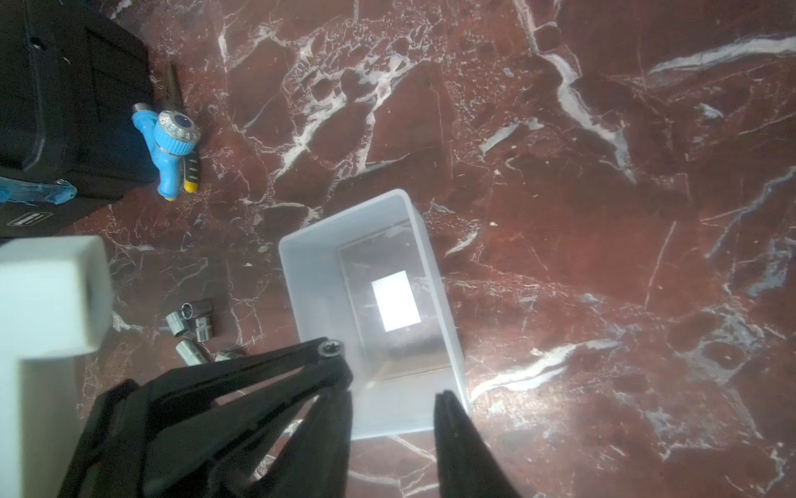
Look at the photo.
Moving straight along its axis, the tool tip reaches the level of the white label at pixel <399, 313> after 5.6 inches.
From the fingertips, the distance to the translucent storage box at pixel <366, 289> comes to 7.0 inches.
